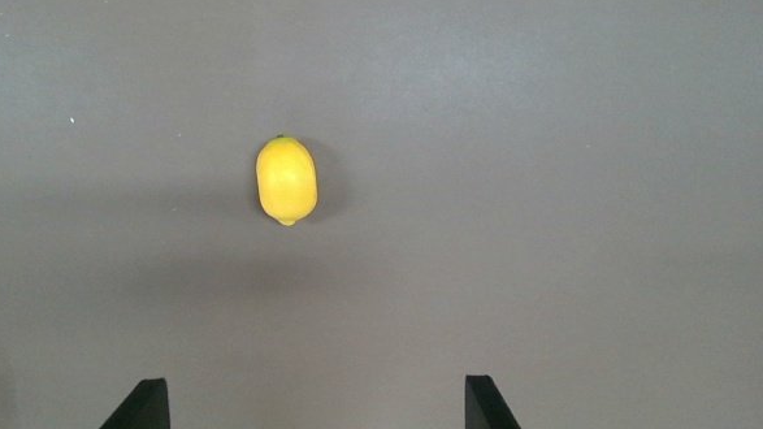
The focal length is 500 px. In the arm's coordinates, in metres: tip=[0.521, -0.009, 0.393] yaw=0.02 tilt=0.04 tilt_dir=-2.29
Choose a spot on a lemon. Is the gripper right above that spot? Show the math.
Lemon: at (286, 178)
Where the gripper would land: (347, 202)
Gap right in the picture ≈ -0.058 m
Gap up in the picture ≈ 0.033 m
Picture right, in the arm's axes = (cos(yaw), sin(yaw)) = (cos(0.02), sin(0.02)) = (1.000, 0.020)
Picture up, in the arm's axes = (-sin(yaw), cos(yaw)) = (-0.020, 1.000)
Move = gap right × picture right + gap up × picture up = -0.058 × (1.000, 0.020) + 0.033 × (-0.020, 1.000) = (-0.059, 0.032) m
New position = tip + move = (0.521, -0.009) + (-0.059, 0.032) = (0.462, 0.023) m
Distance to move = √((-0.059)² + 0.032²) = 0.067 m
Lined up (within 0.02 m)? 0.067 ≥ 0.02, so no
